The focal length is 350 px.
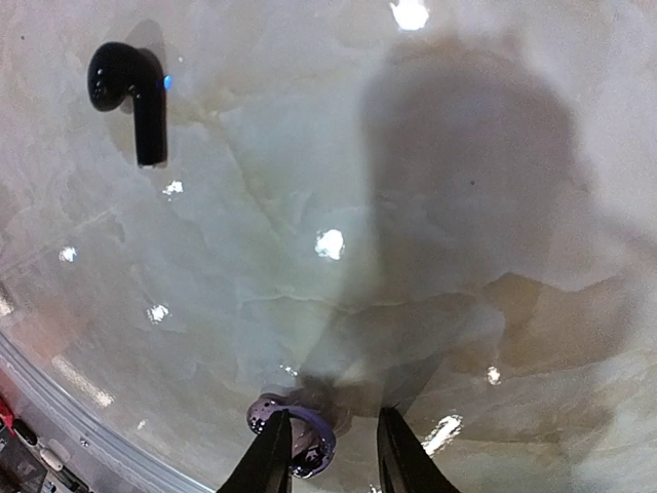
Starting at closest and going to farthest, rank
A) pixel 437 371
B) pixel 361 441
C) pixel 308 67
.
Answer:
pixel 308 67
pixel 437 371
pixel 361 441

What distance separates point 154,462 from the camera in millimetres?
183

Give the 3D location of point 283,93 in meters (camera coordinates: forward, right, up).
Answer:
(0.063, -0.009, 0.029)

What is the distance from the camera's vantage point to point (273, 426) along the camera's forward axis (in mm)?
81

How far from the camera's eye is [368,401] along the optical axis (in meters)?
0.09

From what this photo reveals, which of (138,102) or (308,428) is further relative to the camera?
(308,428)

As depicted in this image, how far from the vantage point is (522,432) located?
0.08 meters

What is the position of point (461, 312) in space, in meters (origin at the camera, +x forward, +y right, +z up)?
(0.072, 0.029, -0.015)

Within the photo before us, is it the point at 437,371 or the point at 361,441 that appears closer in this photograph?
the point at 437,371

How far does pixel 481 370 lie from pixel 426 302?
0.03m

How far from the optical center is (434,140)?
0.193ft

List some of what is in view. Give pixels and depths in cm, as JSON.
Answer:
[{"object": "black stemmed earbud", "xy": [128, 82], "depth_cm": 6.3}, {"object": "small silvery-grey earbud", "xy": [315, 457], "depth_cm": 9.2}]

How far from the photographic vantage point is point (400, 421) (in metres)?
0.08

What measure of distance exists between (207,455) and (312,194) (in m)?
0.15

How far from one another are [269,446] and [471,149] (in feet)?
0.25

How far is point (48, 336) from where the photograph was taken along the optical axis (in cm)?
15.3

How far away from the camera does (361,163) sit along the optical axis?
2.54 inches

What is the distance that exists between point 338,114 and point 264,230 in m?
0.03
